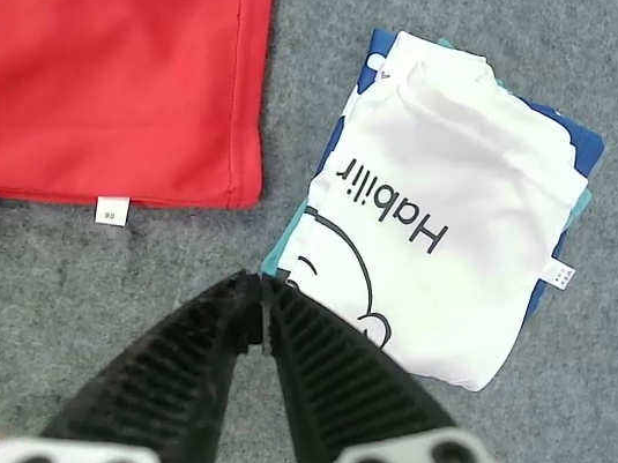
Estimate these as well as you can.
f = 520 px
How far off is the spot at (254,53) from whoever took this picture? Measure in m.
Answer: The camera is 0.288 metres from the spot at (254,53).
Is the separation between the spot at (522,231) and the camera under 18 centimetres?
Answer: no
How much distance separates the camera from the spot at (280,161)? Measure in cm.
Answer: Around 30.9 centimetres.
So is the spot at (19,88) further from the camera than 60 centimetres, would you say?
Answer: no
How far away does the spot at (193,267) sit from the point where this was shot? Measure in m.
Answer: 0.298 metres from the camera.
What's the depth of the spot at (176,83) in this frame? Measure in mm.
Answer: The depth is 272 millimetres.
